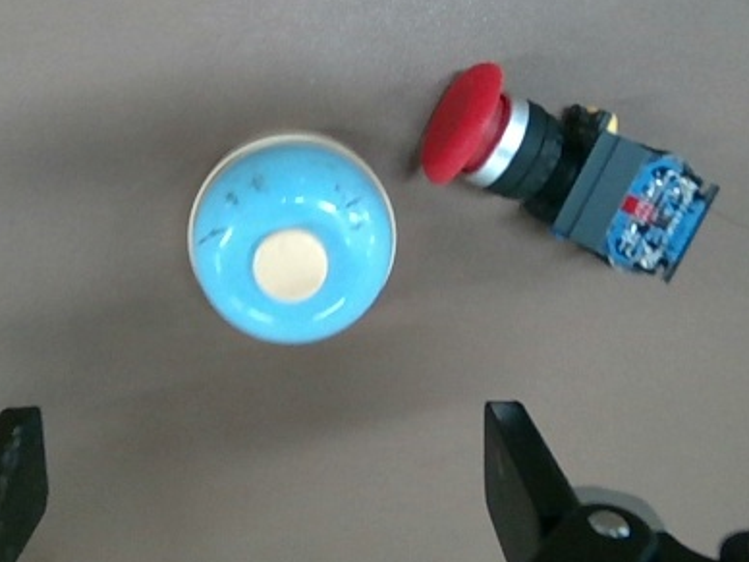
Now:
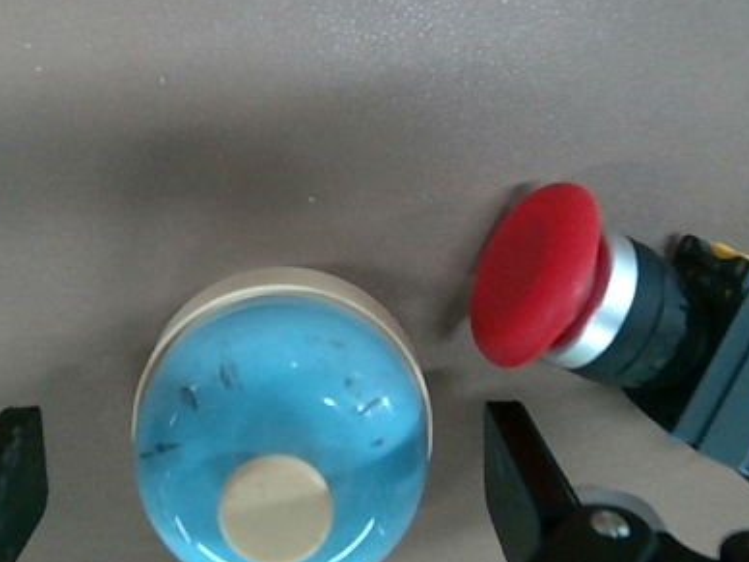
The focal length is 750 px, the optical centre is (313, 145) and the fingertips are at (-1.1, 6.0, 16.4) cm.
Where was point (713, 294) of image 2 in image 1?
[584, 138]
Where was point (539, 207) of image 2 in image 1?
[465, 80]
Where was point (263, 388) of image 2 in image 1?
[281, 190]
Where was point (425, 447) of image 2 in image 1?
[390, 242]
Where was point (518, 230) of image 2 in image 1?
[451, 97]
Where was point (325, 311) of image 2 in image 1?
[321, 150]
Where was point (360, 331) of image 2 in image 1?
[345, 160]
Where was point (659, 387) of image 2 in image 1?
[545, 199]
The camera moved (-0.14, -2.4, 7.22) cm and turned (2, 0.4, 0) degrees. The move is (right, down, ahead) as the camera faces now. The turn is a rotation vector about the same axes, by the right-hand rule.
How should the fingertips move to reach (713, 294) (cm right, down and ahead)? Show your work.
Same point in image 1: (584, 138)
Lens distortion: small
Without the rotation = (584, 138) rotated by (-2, -0.4, 0) degrees = (578, 164)
Disparity in x = 578 - 713 = -135 px
Pixels from centre = 578 - 313 = 265 px
Depth = (focal length · move right - pixels from centre · move ahead) / disparity = (750 · (-0.14) - 265 · 7.22) / (-135) = (-105 - 1913.3) / (-135) = -2018.3 / (-135) = 15.0 cm
Right of the camera = (x - centre x) · depth / focal length = (713 - 313) · 15.0 / 750 = 8.0 cm
Down from the camera = (y - centre y) · depth / focal length = (294 - 145) · 15.0 / 750 = 3.0 cm
From the fingertips = (right, down, depth) - fingertips = (8.0, 3.0, 15.0) - (-1.1, 6.0, 16.4) = (9.1, -3.0, -1.4) cm
Would closing now pinch that exact spot? no
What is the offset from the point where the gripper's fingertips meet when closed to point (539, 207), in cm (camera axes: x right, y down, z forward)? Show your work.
Same point in image 1: (465, 80)
Lens distortion: small
Without the rotation = (465, 80) rotated by (-2, -0.4, 0) degrees = (459, 106)
Disparity in y = 106 - 207 = -101 px
Pixels from centre = 106 - 145 = -39 px
Depth = (focal length · move down - pixels from centre · move ahead) / disparity = (750 · (-2.4) - (-39) · 7.22) / (-101) = (-1800 - (-281.58)) / (-101) = -1518.42 / (-101) = 15.0 cm
Right of the camera = (x - centre x) · depth / focal length = (539 - 313) · 15.0 / 750 = 4.5 cm
Down from the camera = (y - centre y) · depth / focal length = (207 - 145) · 15.0 / 750 = 1.2 cm
From the fingertips = (right, down, depth) - fingertips = (4.5, 1.2, 15.0) - (-1.1, 6.0, 16.4) = (5.6, -4.8, -1.4) cm
Would closing now pinch that exact spot? no
